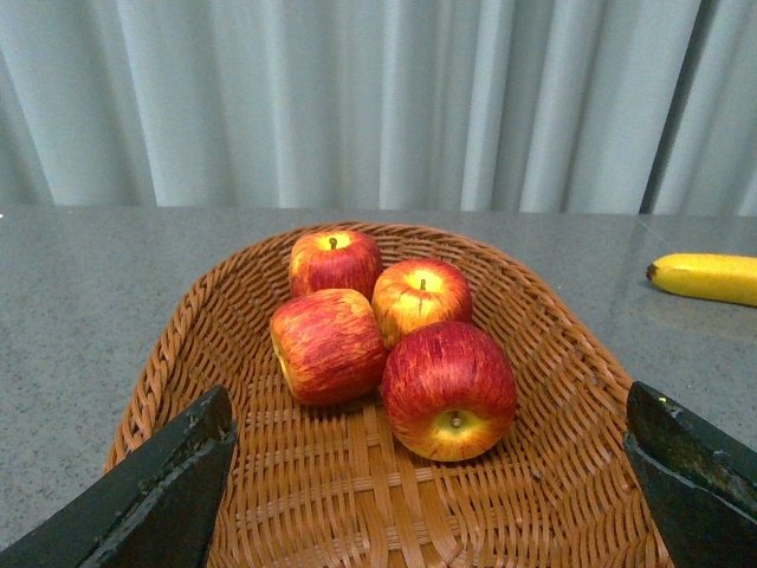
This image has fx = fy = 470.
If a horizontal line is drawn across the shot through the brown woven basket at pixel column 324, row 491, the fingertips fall above it.
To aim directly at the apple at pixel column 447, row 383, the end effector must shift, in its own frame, down.
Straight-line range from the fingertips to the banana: 42.1 centimetres.
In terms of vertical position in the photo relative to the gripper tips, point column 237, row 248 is further up.
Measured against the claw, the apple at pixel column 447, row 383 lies right.
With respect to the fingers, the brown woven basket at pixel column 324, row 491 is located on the left.
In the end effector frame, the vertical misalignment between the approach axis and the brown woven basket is 13.9 centimetres down.
